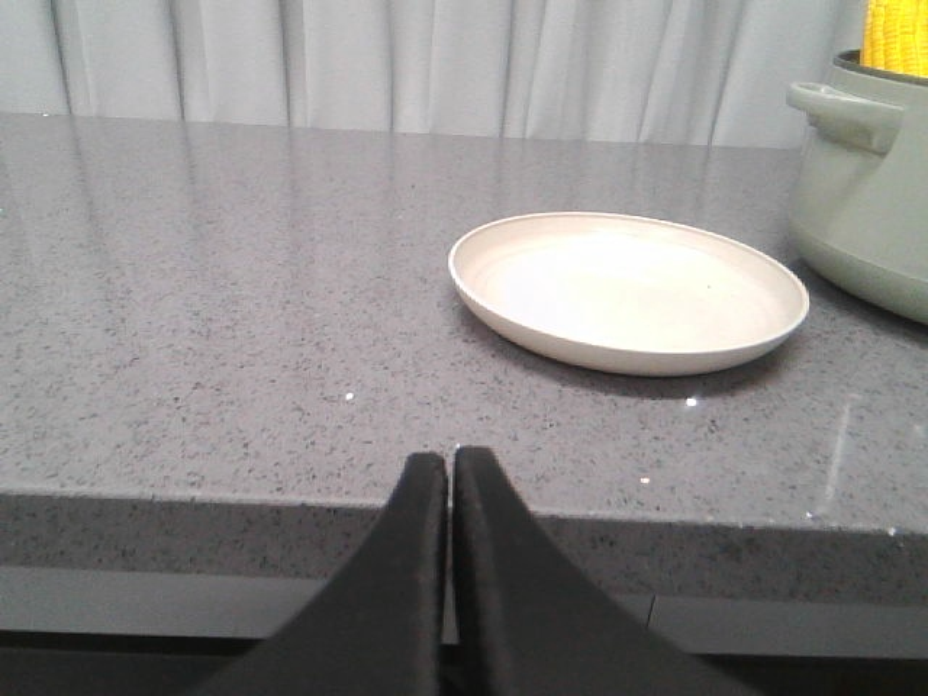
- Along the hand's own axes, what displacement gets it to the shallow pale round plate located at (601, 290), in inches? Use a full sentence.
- In the gripper frame, the offset from the fingertips to the shallow pale round plate located at (601, 290) is 3.9 in right, 2.9 in down and 12.2 in forward.
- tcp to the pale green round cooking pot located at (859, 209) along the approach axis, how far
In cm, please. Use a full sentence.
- Counting only the direction the gripper points, the pale green round cooking pot located at (859, 209) is ahead of the jaw tips by 29.5 cm.
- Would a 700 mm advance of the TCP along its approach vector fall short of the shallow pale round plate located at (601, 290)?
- No.
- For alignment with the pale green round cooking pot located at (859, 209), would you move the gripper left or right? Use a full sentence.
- To bring the tool in line with the pale green round cooking pot located at (859, 209), nudge it right.
